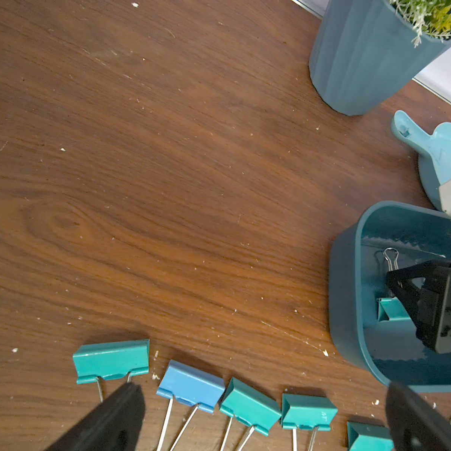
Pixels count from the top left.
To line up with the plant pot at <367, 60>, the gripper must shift right.
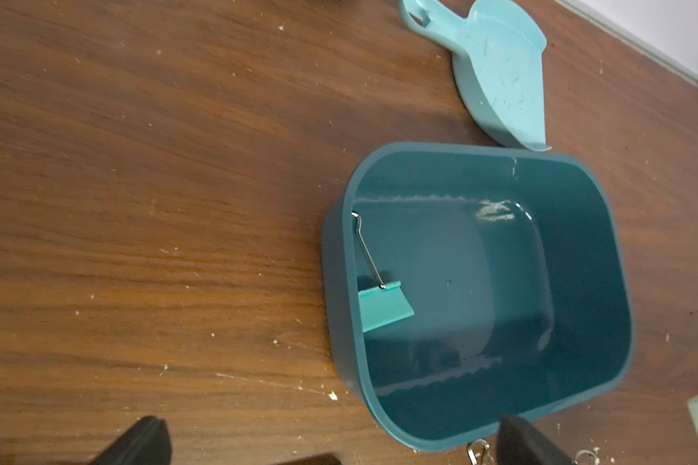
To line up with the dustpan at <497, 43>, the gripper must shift right.
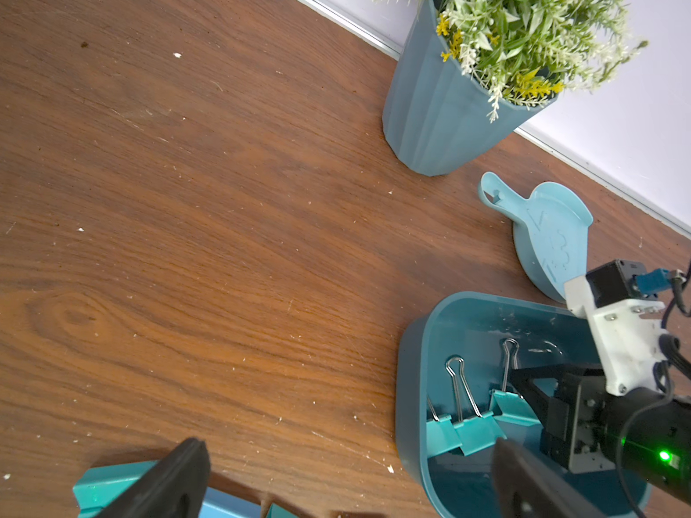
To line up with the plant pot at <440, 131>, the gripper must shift right.
